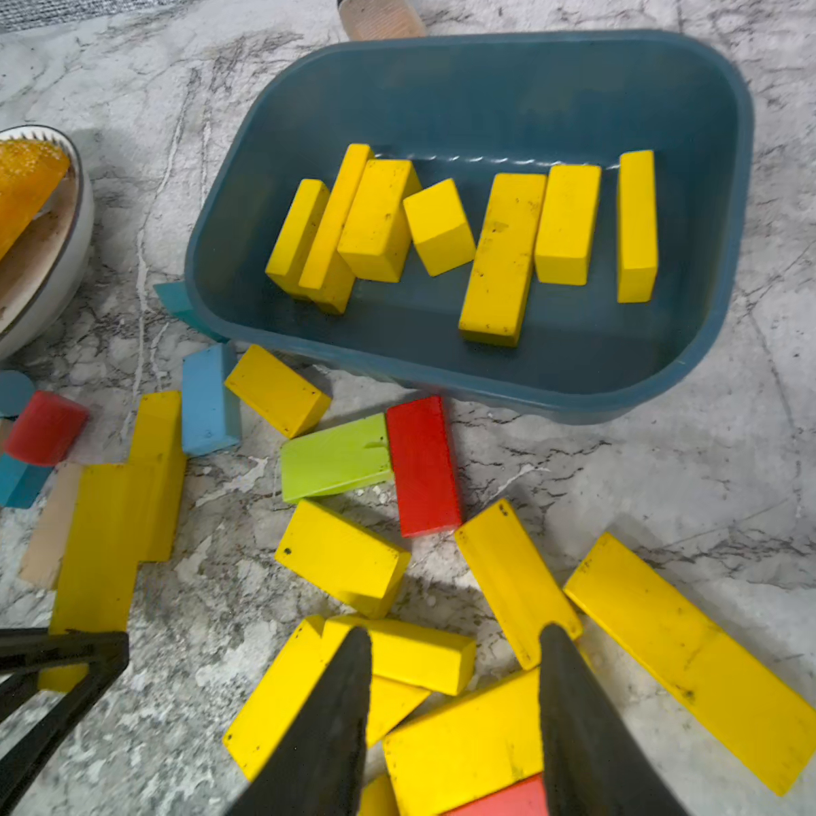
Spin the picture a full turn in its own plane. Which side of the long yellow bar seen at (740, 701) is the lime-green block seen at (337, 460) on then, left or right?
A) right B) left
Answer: B)
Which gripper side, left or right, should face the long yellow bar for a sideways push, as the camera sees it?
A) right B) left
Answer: A)
